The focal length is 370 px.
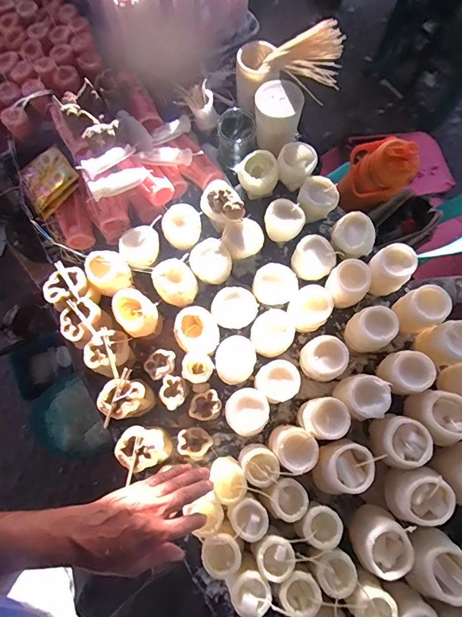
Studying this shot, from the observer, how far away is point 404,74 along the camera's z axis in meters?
1.577

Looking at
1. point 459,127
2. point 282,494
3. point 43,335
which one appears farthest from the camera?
point 459,127

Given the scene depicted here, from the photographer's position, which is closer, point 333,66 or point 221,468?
point 221,468

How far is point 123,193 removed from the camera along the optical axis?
0.666 m

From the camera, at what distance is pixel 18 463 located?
1.203m

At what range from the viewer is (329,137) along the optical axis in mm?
1546

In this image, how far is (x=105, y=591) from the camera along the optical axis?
1136 mm

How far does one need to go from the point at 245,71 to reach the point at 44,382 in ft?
3.379

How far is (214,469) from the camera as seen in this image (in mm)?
552

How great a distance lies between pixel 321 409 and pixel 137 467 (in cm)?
28.2

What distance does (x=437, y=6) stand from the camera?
51.20 inches

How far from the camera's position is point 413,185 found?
1.511m

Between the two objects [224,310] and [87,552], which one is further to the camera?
[224,310]

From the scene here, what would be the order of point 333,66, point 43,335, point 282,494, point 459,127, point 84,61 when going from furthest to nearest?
point 459,127 > point 43,335 > point 84,61 > point 333,66 > point 282,494

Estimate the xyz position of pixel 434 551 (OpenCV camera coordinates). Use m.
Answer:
(0.265, 0.315, 0.486)

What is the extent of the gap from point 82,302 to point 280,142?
47.2 cm

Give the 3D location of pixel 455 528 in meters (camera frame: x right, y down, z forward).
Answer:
(0.347, 0.340, 0.578)

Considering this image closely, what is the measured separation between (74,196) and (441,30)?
64.38 inches

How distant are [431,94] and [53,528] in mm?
1961

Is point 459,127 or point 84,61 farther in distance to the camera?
point 459,127

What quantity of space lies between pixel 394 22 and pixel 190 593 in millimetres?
2156

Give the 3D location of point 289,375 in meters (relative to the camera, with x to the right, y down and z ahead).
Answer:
(0.086, 0.098, 0.551)

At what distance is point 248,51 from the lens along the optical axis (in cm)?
73.3
